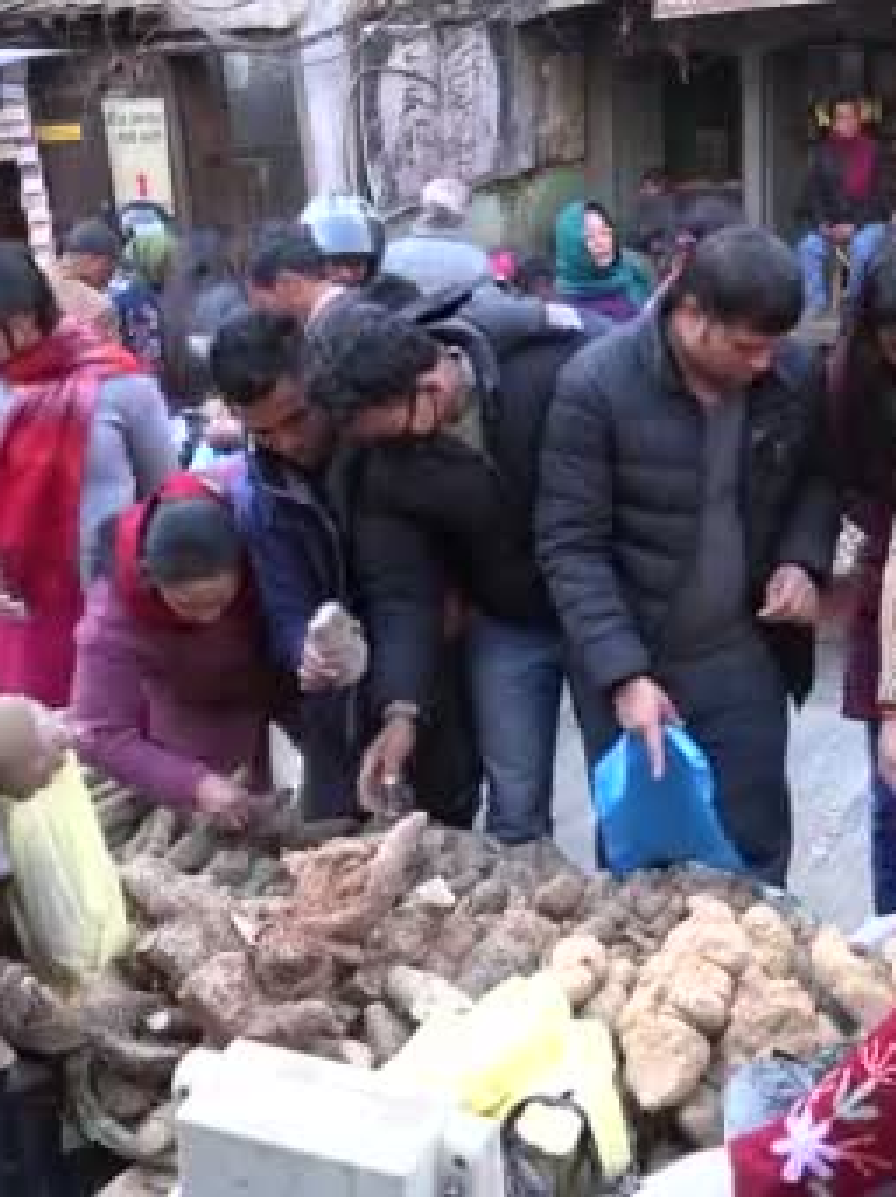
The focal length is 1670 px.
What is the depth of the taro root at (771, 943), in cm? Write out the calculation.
Edge pixels: (757, 902), (783, 975)
Physical span ≈ 11.6 cm
Span in pixels = √((783 - 757)² + (975 - 902)²) = 77 px
Distance = focal length × physical span / span in pixels = 1670 × 11.6 / 77 = 251.6 cm
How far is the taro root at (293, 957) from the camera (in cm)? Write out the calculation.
Edge pixels: (252, 961), (336, 961)
Physical span ≈ 12.2 cm
Span in pixels = 336 - 252 = 84 px
Distance = focal length × physical span / span in pixels = 1670 × 12.2 / 84 = 242.5 cm
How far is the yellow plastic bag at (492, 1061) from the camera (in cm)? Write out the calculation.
Edge pixels: (390, 1058), (630, 1167)
Physical span ≈ 33.5 cm
Span in pixels = √((630 - 390)² + (1167 - 1058)²) = 264 px
Distance = focal length × physical span / span in pixels = 1670 × 33.5 / 264 = 211.9 cm
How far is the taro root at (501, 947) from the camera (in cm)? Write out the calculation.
Edge pixels: (538, 914), (473, 996)
Physical span ≈ 16.0 cm
Span in pixels = √((538 - 473)² + (996 - 914)²) = 105 px
Distance = focal length × physical span / span in pixels = 1670 × 16.0 / 105 = 254.5 cm
